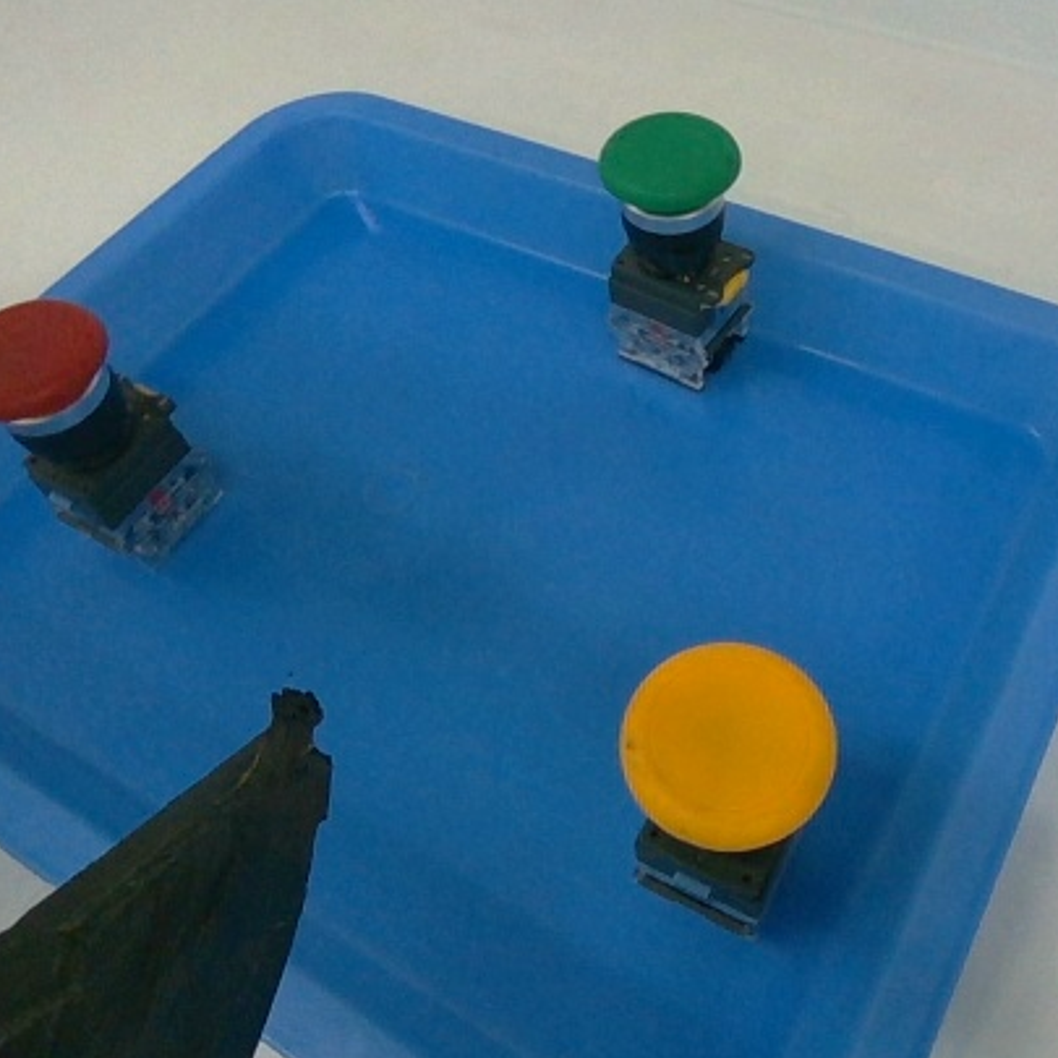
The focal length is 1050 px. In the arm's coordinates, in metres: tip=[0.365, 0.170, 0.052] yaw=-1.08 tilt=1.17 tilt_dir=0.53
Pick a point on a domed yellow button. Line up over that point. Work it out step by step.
Domed yellow button: at (730, 745)
Going straight down, the gripper lands at: (760, 1053)
Error right in the picture: about -0.003 m
Error up in the picture: about 0.037 m
Picture right, in the arm's axes = (cos(yaw), sin(yaw)) = (cos(-1.08), sin(-1.08)) = (0.471, -0.882)
Picture up, in the arm's axes = (-sin(yaw), cos(yaw)) = (0.882, 0.471)
Move = error right * picture right + error up * picture up = -0.003 * (0.471, -0.882) + 0.037 * (0.882, 0.471) = (0.031, 0.020) m
Goal = tip + move = (0.365, 0.170) + (0.031, 0.020) = (0.396, 0.190) m
Length of the move = sqrt(0.031^2 + 0.020^2) = 0.037 m
Lined up before moving (within 0.02 m)? 0.037 >= 0.02, so no
